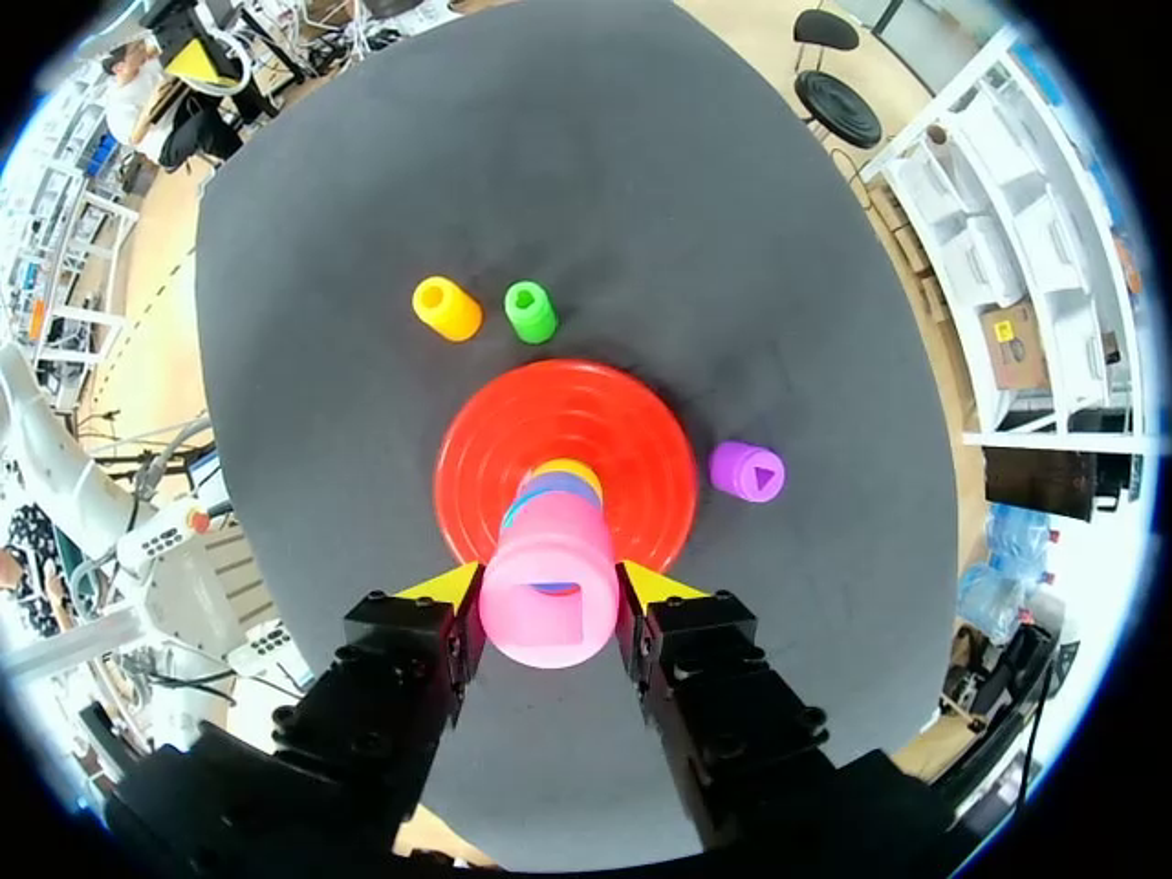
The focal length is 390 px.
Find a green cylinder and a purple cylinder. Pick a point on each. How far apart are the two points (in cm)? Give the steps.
Green cylinder: pixel (531, 312), depth: about 20.6 cm
Purple cylinder: pixel (746, 471), depth: about 20.3 cm
Gap in the image plane: about 15.0 cm
Depth gap = 20.6 - 20.3 = 0.3 cm
Total distance = sqrt(gap in the image plane^2 + depth gap^2) = sqrt(15.0^2 + 0.3^2) = 15.0 cm
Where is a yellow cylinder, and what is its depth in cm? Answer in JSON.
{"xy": [442, 303], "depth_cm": 20.7}
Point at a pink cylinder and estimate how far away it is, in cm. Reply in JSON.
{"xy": [552, 581], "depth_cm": 8.1}
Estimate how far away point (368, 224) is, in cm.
26.4
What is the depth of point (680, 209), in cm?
25.2
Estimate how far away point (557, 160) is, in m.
0.256
